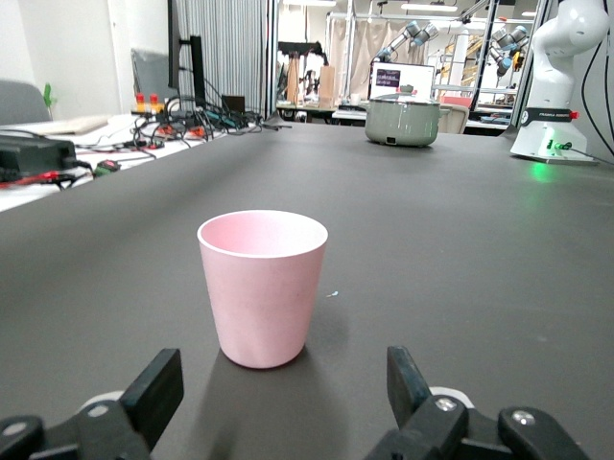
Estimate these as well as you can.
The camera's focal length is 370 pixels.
Input: Grasp planning: width of the pink cup at pixel (271,297)?
Output: 6.3 cm.
Input: Which one is more in the foreground, the lid at pixel (397,98) or the pink cup at pixel (271,297)?
Output: The pink cup.
Input: What is the depth value of the pot at pixel (401,119)?
Output: 117.5 cm.
